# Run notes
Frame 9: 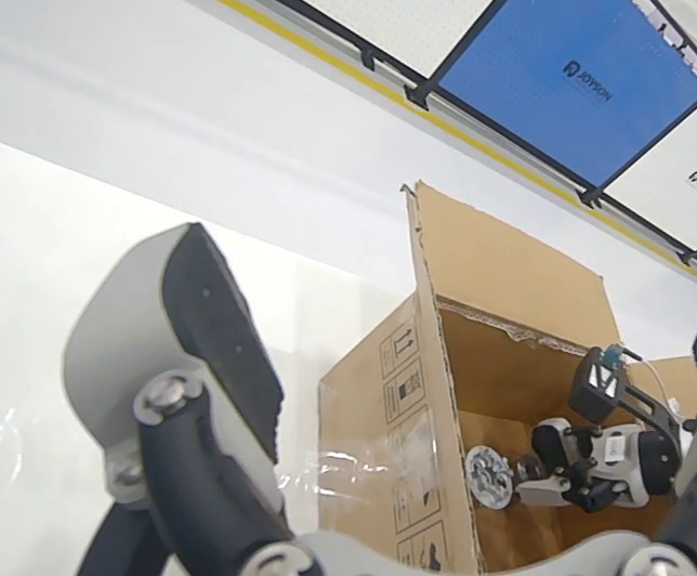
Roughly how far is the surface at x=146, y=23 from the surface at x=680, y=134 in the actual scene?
Roughly 9.6 ft.
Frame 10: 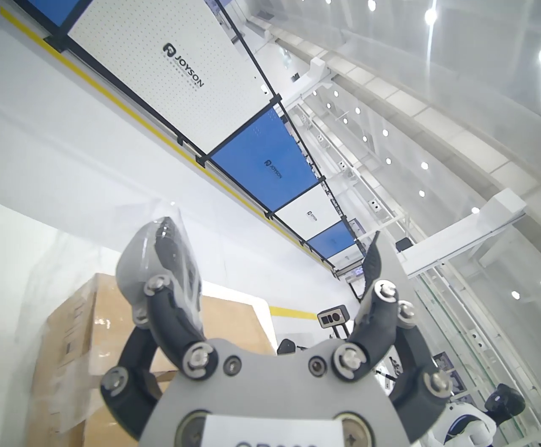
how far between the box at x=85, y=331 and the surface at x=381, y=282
Roughly 0.9 ft.
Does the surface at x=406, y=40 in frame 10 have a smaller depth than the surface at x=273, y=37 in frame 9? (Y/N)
N.
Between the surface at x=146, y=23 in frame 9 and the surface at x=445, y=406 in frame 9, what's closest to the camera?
The surface at x=445, y=406 in frame 9.
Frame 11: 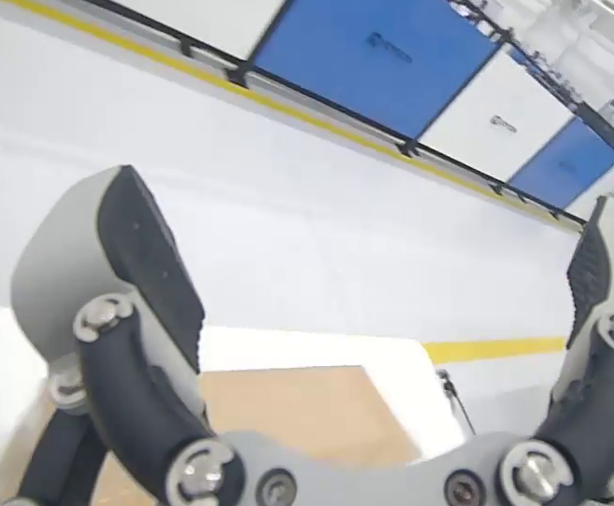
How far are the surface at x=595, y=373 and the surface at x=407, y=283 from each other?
Roughly 7.2 ft.
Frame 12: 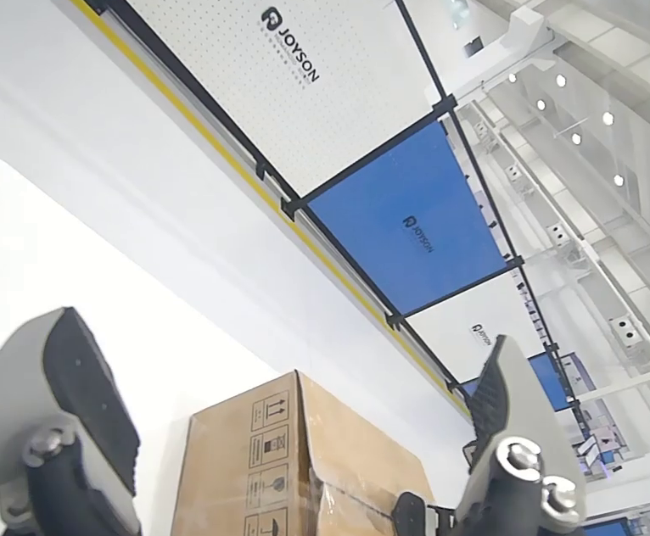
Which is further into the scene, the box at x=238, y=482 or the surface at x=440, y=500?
The surface at x=440, y=500.
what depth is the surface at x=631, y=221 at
Roughly 21.5 ft.
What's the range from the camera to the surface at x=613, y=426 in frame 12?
Roughly 17.9 ft.
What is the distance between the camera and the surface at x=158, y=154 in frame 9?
Roughly 4.8 ft.
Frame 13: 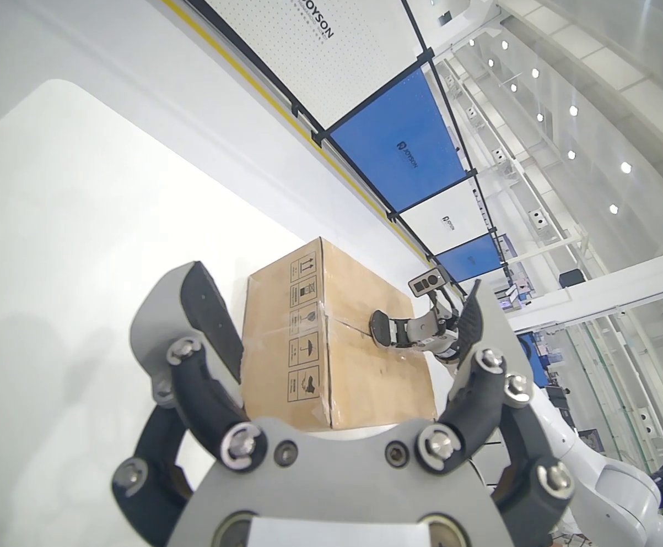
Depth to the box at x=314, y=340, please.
Roughly 1.0 ft.
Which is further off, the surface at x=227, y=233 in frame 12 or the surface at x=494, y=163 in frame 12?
The surface at x=494, y=163 in frame 12.
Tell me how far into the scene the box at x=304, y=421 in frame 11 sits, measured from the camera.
Roughly 1.4 ft.
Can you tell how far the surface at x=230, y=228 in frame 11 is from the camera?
Roughly 5.7 ft.
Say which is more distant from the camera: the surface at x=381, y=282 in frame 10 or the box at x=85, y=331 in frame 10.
The box at x=85, y=331 in frame 10.
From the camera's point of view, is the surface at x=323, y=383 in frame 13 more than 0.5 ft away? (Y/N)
Y.
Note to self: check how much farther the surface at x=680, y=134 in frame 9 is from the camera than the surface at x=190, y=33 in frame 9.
Roughly 3.2 ft.
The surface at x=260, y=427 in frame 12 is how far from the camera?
Roughly 1.3 ft.
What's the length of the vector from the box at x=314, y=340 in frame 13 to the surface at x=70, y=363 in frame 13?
Roughly 0.8 ft.
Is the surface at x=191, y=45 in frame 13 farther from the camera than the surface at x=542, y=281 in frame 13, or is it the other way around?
The surface at x=542, y=281 in frame 13.
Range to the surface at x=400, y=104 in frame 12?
Roughly 7.8 ft.
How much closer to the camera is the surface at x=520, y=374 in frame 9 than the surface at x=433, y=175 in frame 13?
7.8 ft.
